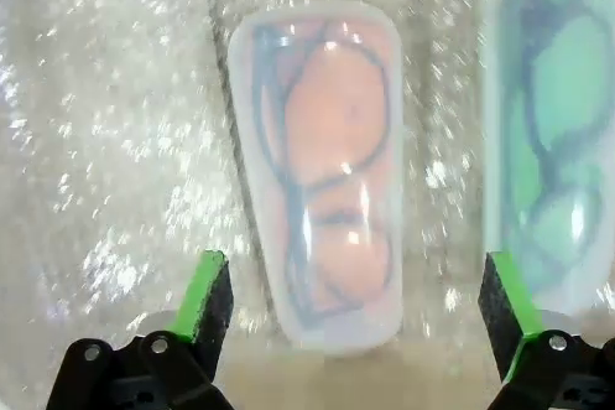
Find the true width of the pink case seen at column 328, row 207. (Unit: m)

About 0.066 m across.

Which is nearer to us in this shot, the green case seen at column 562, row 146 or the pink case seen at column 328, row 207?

The green case is closer to the camera.

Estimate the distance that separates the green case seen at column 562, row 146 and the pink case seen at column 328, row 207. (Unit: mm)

It comes to 102 mm.

